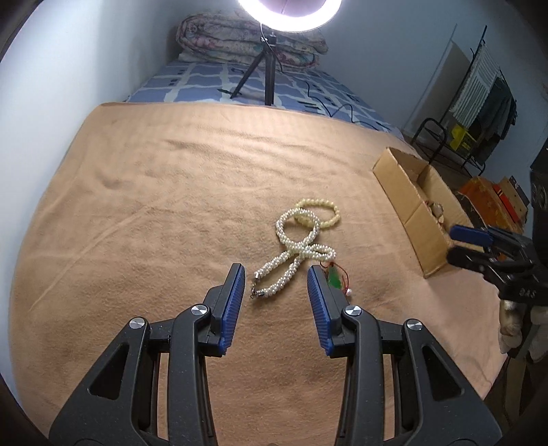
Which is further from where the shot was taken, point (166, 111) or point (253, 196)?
point (166, 111)

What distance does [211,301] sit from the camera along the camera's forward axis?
85 millimetres

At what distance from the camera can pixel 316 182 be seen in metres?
0.326

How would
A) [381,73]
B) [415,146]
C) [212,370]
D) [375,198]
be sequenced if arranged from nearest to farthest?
[212,370] < [375,198] < [381,73] < [415,146]

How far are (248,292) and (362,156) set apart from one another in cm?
38.7

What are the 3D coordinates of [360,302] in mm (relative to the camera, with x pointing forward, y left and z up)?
(212, -97, -97)

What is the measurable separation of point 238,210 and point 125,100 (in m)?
0.509

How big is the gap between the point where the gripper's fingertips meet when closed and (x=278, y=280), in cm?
7.9

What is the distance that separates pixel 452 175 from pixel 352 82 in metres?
1.465

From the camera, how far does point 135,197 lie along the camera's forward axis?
0.223 m

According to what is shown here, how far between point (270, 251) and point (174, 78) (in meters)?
0.716

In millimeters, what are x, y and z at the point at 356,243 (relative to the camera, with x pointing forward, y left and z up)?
(268, -110, -35)

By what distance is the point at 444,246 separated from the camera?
224mm

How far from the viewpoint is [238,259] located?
21.4cm

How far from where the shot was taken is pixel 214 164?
29.4 centimetres

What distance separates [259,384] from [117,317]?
14.2cm

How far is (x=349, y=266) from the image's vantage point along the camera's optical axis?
24.1 centimetres

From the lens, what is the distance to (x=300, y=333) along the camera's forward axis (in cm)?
17.9

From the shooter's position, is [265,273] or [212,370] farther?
[265,273]

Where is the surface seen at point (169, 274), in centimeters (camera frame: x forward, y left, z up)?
(18.2, 10.2, -5.6)

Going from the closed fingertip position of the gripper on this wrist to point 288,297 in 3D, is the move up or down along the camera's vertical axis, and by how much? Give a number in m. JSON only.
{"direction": "down", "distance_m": 0.046}

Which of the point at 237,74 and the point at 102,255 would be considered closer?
the point at 102,255

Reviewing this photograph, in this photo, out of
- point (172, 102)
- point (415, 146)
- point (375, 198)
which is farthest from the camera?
point (415, 146)

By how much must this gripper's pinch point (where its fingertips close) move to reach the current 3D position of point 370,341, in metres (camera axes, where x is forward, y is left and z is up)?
(-0.071, -0.034, -0.009)

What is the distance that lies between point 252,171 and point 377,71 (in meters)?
1.834

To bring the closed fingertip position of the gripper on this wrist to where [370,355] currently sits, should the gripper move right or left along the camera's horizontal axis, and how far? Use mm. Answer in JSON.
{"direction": "right", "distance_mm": 32}

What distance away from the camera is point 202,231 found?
22.3 cm
